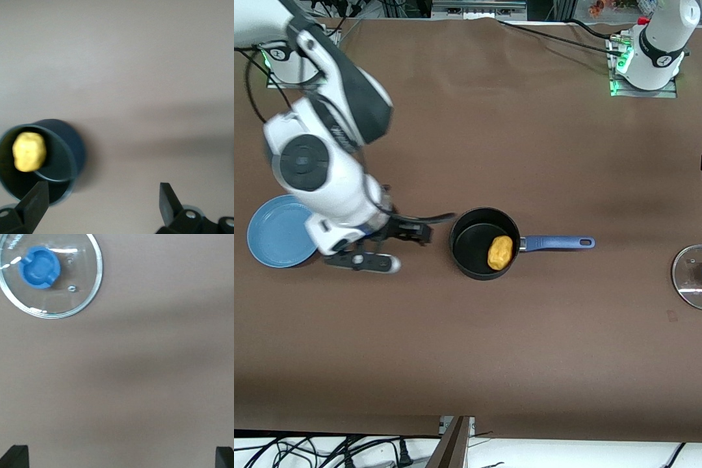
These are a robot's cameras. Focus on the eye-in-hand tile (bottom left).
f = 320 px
Give me the depth of the knob at column 39, row 268.
=> 46.1 centimetres
Give me the width of the knob at column 39, row 268, please.
=> 5.6 centimetres
